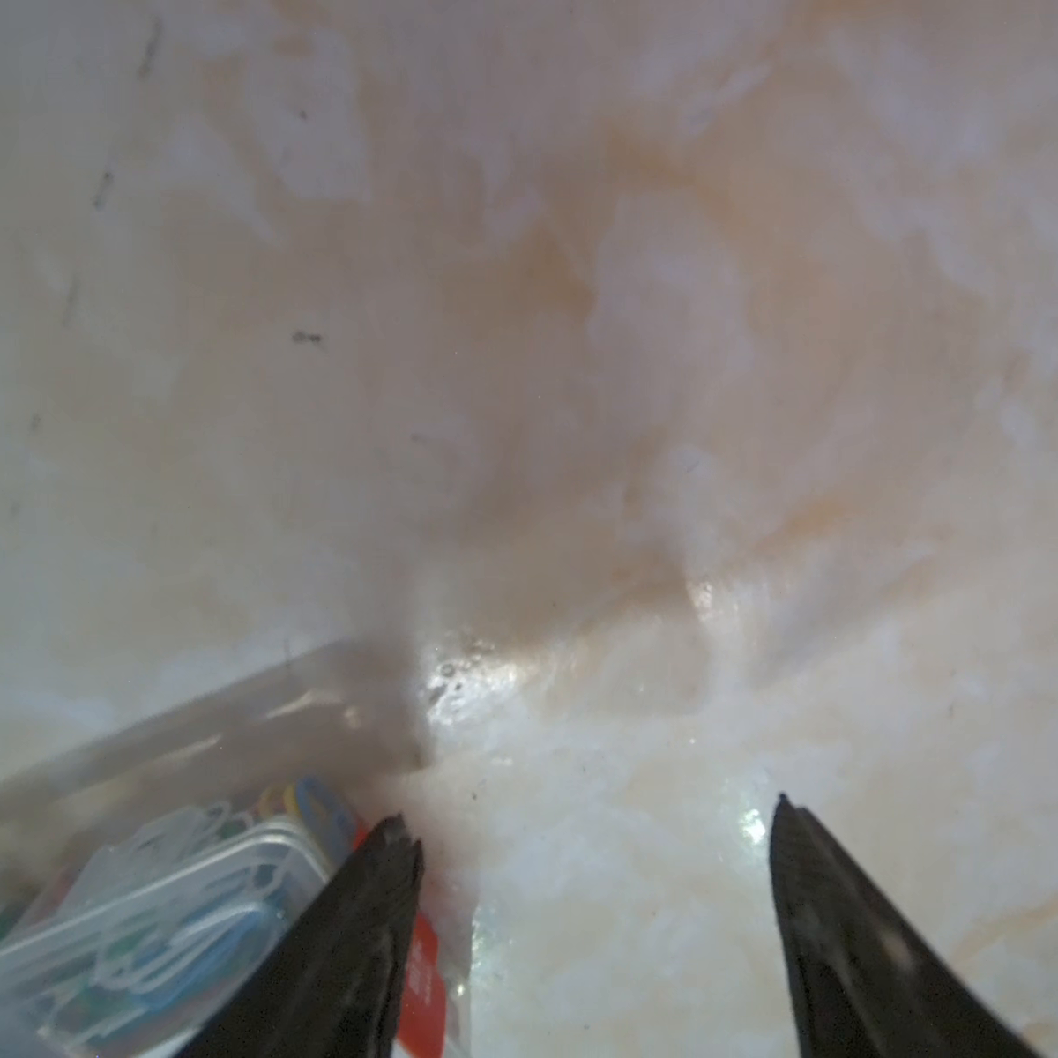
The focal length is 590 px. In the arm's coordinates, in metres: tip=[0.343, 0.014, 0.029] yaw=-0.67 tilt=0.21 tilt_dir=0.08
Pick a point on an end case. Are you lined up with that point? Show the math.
End case: at (160, 905)
Where the gripper would land: (581, 761)
Offset right in the picture ≈ -0.065 m
Offset up in the picture ≈ 0.000 m
Picture right, in the arm's axes = (cos(yaw), sin(yaw)) = (cos(-0.67), sin(-0.67)) = (0.784, -0.621)
Picture up, in the arm's axes = (-sin(yaw), cos(yaw)) = (0.621, 0.784)
Move = offset right * picture right + offset up * picture up = -0.065 * (0.784, -0.621) + 0.000 * (0.621, 0.784) = (-0.051, 0.040) m
New position = tip + move = (0.343, 0.014) + (-0.051, 0.040) = (0.292, 0.054) m
Distance to move = sqrt((-0.051)^2 + 0.040^2) = 0.065 m
Lined up (within 0.02 m)? 0.065 >= 0.02, so no
